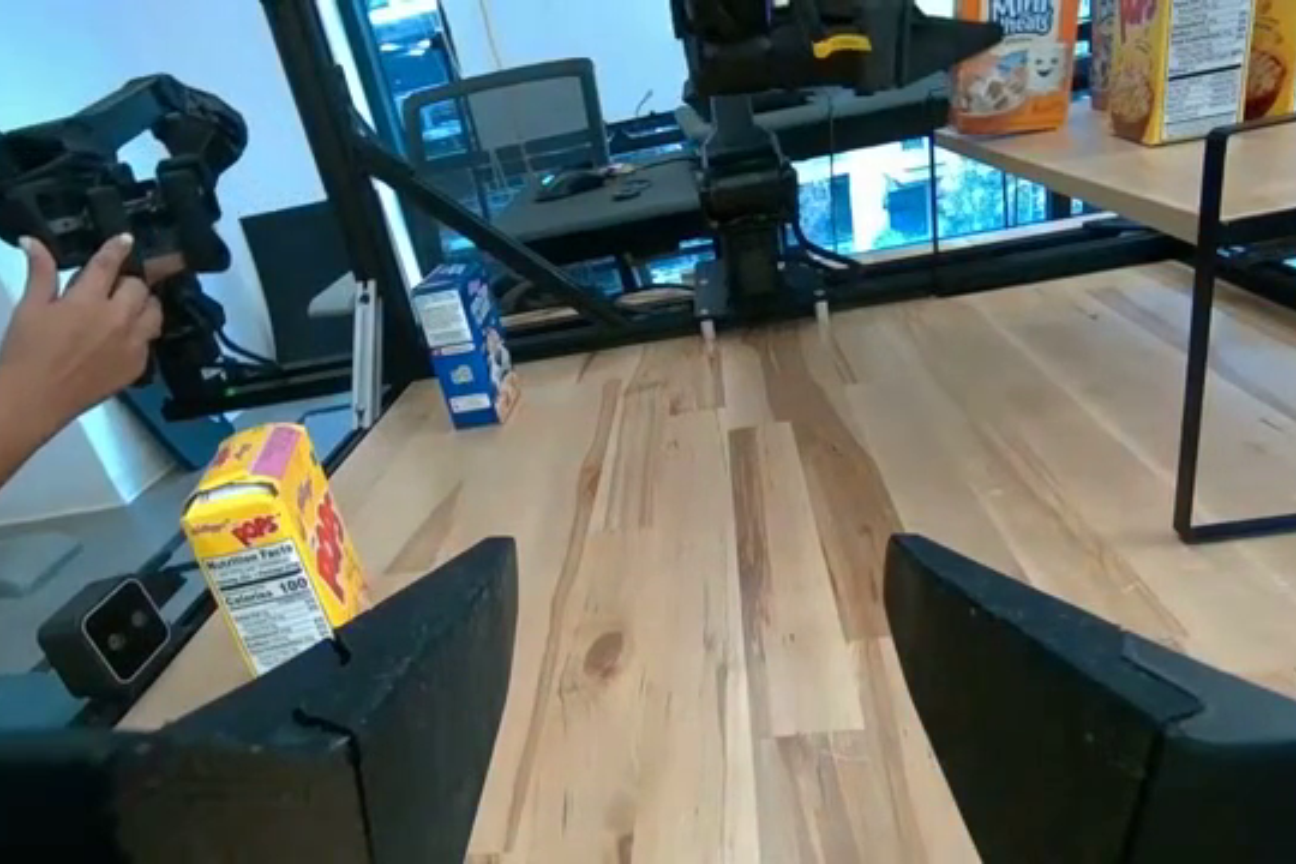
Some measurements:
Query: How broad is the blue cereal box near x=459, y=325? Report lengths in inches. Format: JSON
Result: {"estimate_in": 2.5}
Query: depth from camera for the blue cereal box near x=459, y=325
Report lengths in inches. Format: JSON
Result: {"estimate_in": 24.0}
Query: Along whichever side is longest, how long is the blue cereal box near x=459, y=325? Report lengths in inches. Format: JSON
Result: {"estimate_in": 5.2}
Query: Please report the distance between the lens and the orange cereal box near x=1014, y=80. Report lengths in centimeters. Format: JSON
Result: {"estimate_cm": 54.1}
